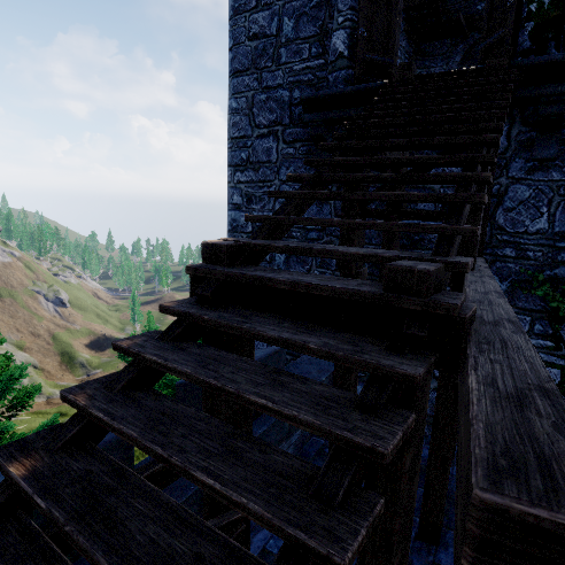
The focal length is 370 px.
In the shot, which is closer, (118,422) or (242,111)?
(118,422)

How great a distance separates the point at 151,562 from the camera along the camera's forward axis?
4.30ft

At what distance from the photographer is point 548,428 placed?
0.95 metres

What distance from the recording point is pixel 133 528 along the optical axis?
1449 mm

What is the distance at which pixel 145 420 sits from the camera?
6.07 feet

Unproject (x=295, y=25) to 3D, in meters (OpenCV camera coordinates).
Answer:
(0.30, -5.37, 7.83)

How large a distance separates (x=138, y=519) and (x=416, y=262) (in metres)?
1.80

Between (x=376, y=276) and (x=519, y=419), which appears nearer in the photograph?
(x=519, y=419)

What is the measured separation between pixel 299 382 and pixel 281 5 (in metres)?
8.85

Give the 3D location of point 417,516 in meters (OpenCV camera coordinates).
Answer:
(1.98, 3.42, 5.19)

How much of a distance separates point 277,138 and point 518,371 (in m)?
8.05

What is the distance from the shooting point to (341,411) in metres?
1.57

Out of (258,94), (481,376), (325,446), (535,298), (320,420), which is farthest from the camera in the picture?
(258,94)

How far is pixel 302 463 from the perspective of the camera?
155 cm

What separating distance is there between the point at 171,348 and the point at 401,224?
169 cm

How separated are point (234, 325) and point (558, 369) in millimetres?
6092

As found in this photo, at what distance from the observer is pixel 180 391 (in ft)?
19.0

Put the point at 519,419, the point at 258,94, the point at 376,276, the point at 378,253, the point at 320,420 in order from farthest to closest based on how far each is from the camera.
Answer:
the point at 258,94
the point at 376,276
the point at 378,253
the point at 320,420
the point at 519,419

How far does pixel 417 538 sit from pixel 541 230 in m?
4.95

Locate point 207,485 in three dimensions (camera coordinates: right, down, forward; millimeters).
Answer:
(-293, 800, 1449)

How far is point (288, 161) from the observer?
328 inches

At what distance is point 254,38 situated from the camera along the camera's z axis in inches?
334

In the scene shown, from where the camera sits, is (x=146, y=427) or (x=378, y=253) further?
(x=378, y=253)
